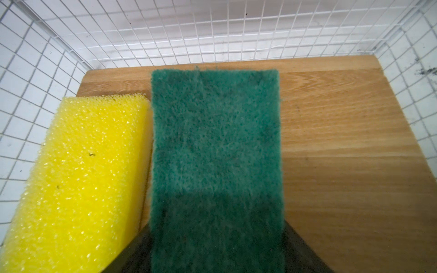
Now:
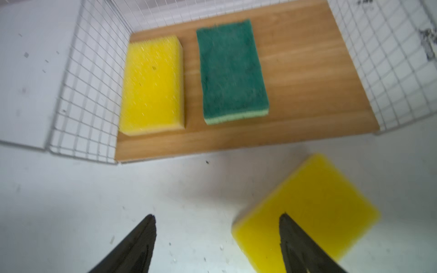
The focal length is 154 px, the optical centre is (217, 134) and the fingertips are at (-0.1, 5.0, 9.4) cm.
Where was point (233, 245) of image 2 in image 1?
out of view
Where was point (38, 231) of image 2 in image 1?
out of view
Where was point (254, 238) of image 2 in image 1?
out of view
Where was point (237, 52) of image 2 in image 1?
[241, 155]
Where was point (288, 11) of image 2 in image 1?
[322, 73]
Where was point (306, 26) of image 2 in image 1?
[352, 102]
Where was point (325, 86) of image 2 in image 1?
[393, 227]
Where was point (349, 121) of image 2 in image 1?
out of view
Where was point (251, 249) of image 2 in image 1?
out of view
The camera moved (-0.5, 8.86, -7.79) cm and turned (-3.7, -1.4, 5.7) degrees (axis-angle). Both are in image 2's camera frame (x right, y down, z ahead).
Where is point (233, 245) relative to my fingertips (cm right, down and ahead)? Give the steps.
Same point in image 1: out of view, so can't triangulate
Estimated depth ≈ 15.7 cm
Right of the camera ≈ 1.6 cm
Down from the camera ≈ 10.6 cm
Offset = (right, down, depth) - fingertips = (1.6, 10.6, 15.7) - (-0.1, 5.0, 9.4) = (1.7, 5.6, 6.3) cm
Would closing now pinch that exact spot? no
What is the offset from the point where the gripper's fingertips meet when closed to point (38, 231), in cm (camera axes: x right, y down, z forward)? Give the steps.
Same point in image 1: out of view, so can't triangulate
Estimated depth ≈ 18.6 cm
Right of the camera ≈ -21.8 cm
Down from the camera ≈ 11.1 cm
Offset = (right, down, depth) - fingertips = (-21.8, 11.1, 18.6) - (-0.1, 5.0, 9.4) = (-21.7, 6.1, 9.2) cm
Would closing now pinch that exact spot? no
